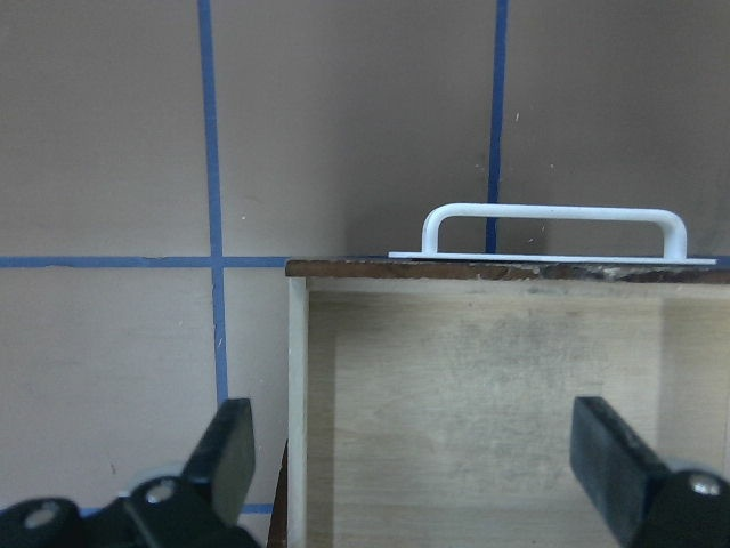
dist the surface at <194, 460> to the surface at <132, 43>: 0.417 meters.
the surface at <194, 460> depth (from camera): 0.111 meters.
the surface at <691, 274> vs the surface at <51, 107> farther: The surface at <51, 107>.
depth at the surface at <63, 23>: 0.421 meters.
